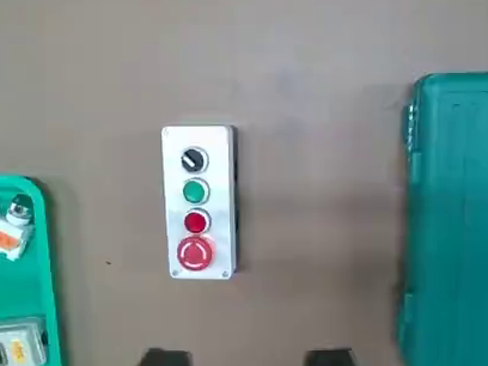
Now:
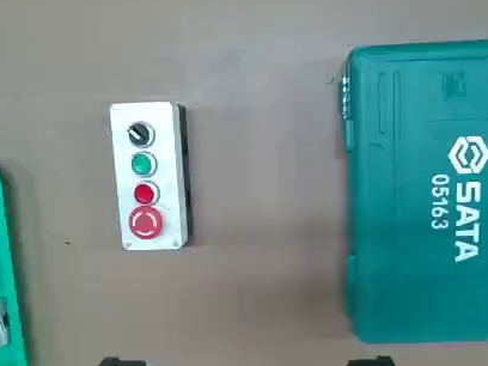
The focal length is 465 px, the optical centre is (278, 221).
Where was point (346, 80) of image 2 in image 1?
[413, 109]
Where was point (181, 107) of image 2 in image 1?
[234, 131]
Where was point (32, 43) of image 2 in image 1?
[80, 57]
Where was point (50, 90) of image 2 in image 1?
[97, 106]
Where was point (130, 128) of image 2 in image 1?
[184, 154]
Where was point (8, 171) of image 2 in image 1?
[51, 189]
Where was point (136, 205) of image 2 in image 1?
[186, 234]
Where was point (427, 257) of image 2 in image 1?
out of view
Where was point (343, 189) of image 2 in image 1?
[401, 220]
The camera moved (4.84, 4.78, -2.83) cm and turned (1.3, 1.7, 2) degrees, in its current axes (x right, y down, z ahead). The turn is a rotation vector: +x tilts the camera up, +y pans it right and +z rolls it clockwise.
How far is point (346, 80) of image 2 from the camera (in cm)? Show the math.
Match in image 1: (413, 109)
Lens distortion: small
With the camera's turn undone = (413, 109) rotated by (-1.3, -1.7, -2) degrees = (394, 117)
Disparity in x = 394 - 346 = 48 px
Pixels from centre = 394 - 278 = 116 px
Depth = (focal length · move right - pixels from centre · move ahead) / disparity = (465 · 4.84 - 116 · (-2.83)) / 48 = (2250.6 - (-328.28)) / 48 = 2578.88 / 48 = 53.7 cm
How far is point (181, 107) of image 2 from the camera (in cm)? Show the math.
Match in image 1: (234, 131)
Lens distortion: small
With the camera's turn undone = (234, 131) rotated by (-1.3, -1.7, -2) degrees = (217, 143)
Disparity in x = 217 - 181 = 36 px
Pixels from centre = 217 - 278 = -61 px
Depth = (focal length · move right - pixels from centre · move ahead) / disparity = (465 · 4.84 - (-61) · (-2.83)) / 36 = (2250.6 - 172.63) / 36 = 2077.97 / 36 = 57.7 cm
